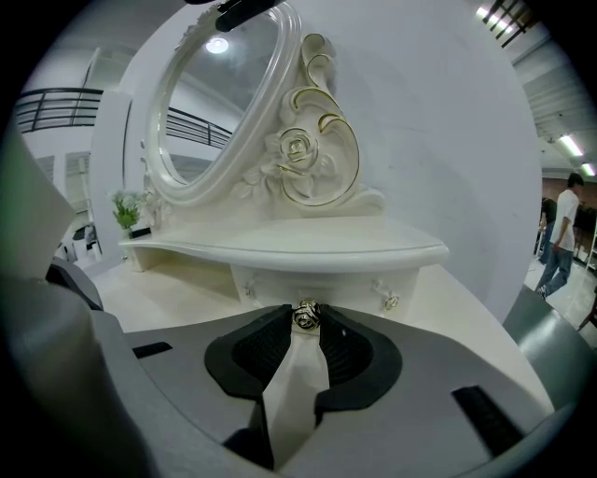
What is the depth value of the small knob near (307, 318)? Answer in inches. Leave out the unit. 4
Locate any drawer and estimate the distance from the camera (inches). (322, 283), 4 inches
